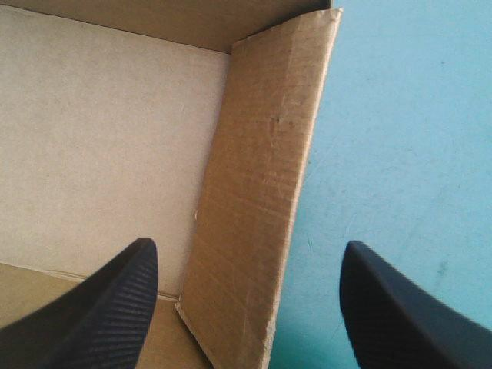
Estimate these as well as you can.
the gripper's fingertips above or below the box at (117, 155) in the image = below
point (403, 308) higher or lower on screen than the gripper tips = lower
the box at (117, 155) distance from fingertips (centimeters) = 17.3
